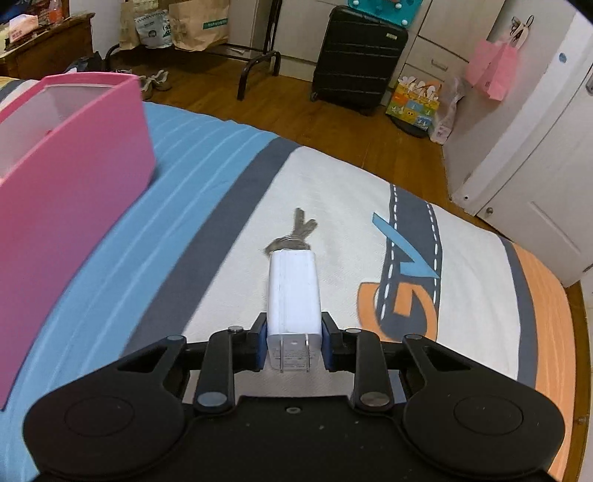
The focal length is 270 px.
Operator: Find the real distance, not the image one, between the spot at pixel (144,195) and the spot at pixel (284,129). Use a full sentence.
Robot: In the real scene, the spot at pixel (144,195) and the spot at pixel (284,129) are separated by 0.952m, point to point.
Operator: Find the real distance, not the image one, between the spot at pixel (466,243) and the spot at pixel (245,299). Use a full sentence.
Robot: In the real scene, the spot at pixel (466,243) and the spot at pixel (245,299) are separated by 0.266m, point to point.
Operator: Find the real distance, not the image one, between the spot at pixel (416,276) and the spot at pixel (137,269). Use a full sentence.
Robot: In the real scene, the spot at pixel (416,276) and the spot at pixel (137,269) are separated by 0.244m, point to point.
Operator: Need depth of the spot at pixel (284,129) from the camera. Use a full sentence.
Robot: Looking through the camera, the spot at pixel (284,129) is about 1.050m away.
